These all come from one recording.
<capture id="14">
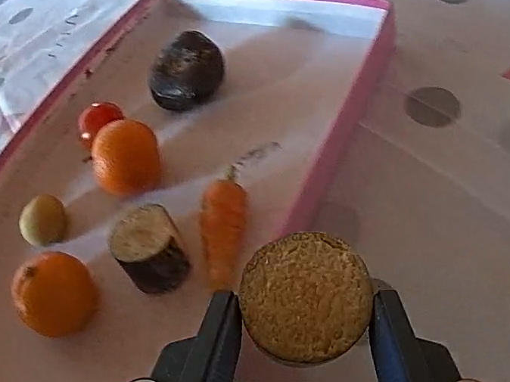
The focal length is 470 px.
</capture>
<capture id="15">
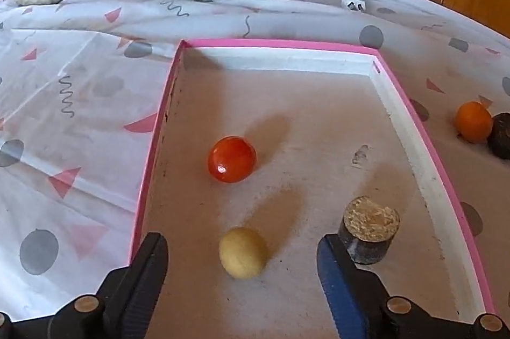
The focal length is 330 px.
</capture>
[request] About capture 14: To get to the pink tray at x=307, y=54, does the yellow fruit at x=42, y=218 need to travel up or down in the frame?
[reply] Up.
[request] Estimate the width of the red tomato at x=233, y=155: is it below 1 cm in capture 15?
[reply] No.
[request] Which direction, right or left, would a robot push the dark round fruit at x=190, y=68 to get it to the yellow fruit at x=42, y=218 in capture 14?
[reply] Left.
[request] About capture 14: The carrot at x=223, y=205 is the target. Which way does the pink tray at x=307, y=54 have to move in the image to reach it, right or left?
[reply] Left.
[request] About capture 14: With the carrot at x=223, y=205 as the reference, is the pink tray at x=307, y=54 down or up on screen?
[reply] Up.
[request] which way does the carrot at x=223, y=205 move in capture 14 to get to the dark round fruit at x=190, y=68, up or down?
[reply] Up.
